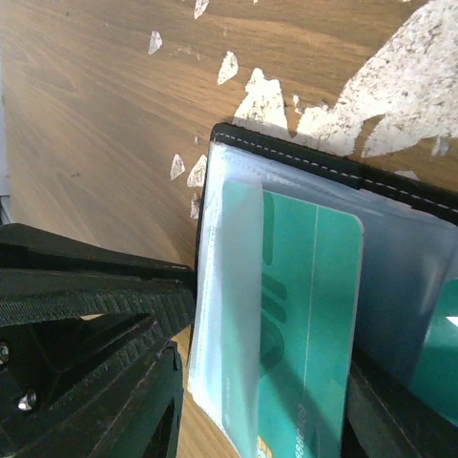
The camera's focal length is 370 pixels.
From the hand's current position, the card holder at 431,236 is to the right.
